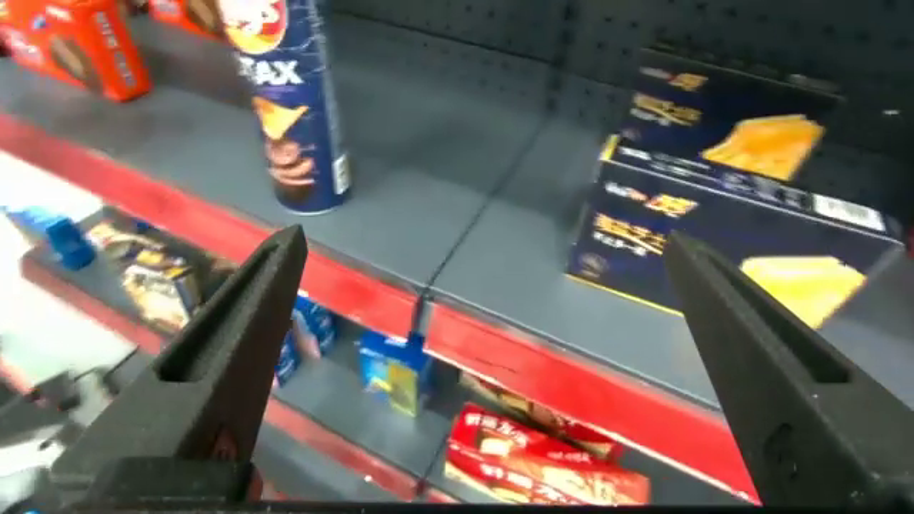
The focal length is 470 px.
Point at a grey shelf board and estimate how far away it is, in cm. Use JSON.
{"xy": [439, 136], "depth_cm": 49.7}
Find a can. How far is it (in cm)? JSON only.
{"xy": [274, 27], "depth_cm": 28.7}
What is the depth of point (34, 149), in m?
0.477
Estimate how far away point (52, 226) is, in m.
0.845
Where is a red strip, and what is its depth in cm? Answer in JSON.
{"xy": [601, 399], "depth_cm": 31.8}
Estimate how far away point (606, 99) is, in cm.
52.0
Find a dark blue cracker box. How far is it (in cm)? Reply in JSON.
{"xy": [807, 242], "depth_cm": 27.7}
